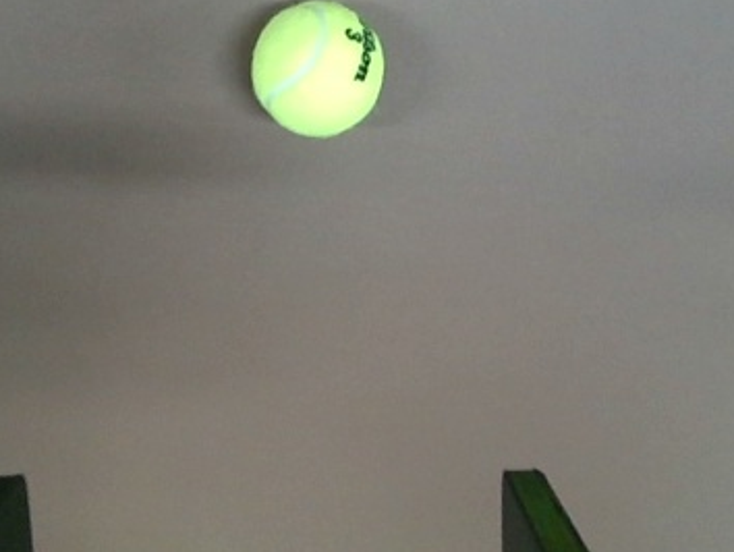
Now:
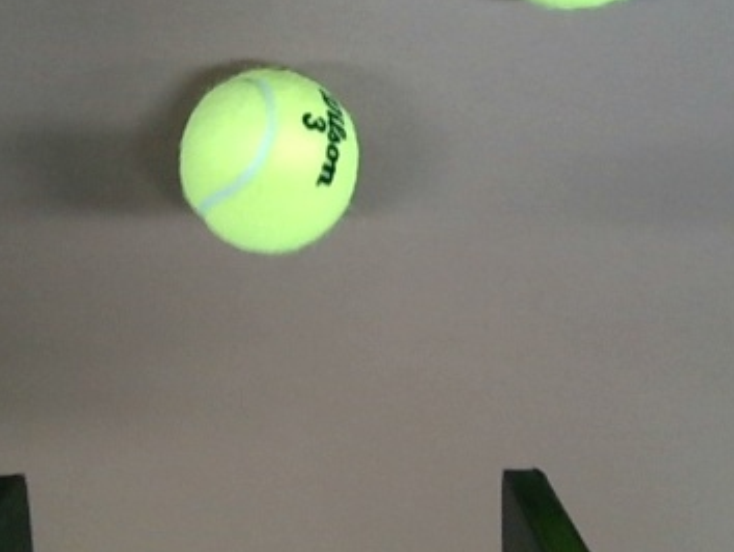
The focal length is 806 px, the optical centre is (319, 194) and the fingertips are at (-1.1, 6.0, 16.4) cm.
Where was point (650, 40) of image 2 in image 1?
out of view
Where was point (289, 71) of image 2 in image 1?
[335, 3]
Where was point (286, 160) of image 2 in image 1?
[331, 61]
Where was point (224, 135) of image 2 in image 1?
[287, 42]
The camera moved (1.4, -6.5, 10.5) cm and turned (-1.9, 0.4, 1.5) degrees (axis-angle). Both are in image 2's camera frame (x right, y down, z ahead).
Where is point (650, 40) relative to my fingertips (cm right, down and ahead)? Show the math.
In image 1: out of view, so can't triangulate
Estimated depth ≈ 33.0 cm
Right of the camera = (x - centre x) × depth / focal length = (650 - 319) × 33.0 / 806 = 13.6 cm
Down from the camera = (y - centre y) × depth / focal length = (40 - 194) × 33.0 / 806 = -6.3 cm
Offset = (right, down, depth) - fingertips = (13.6, -6.3, 33.0) - (-1.1, 6.0, 16.4) = (14.7, -12.3, 16.6) cm
Between the fingers? no
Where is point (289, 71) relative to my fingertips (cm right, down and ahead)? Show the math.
In image 1: (335, 3)
Lens distortion: small
Without the rotation = (335, 3) rotated by (1.9, -0.4, -1.5) degrees = (324, -26)
Shift in y = -26 - 71 = -97 px
Pixels from centre = -26 - 194 = -220 px
Depth = (focal length × move down - pixels from centre × move ahead) / shift = (806 × (-6.5) - (-220) × 10.5) / (-97) = (-5239 - (-2310)) / (-97) = -2929 / (-97) = 30.2 cm
Right of the camera = (x - centre x) × depth / focal length = (289 - 319) × 30.2 / 806 = -1.1 cm
Down from the camera = (y - centre y) × depth / focal length = (71 - 194) × 30.2 / 806 = -4.6 cm
Offset = (right, down, depth) - fingertips = (-1.1, -4.6, 30.2) - (-1.1, 6.0, 16.4) = (0.0, -10.6, 13.8) cm
Between the fingers? no
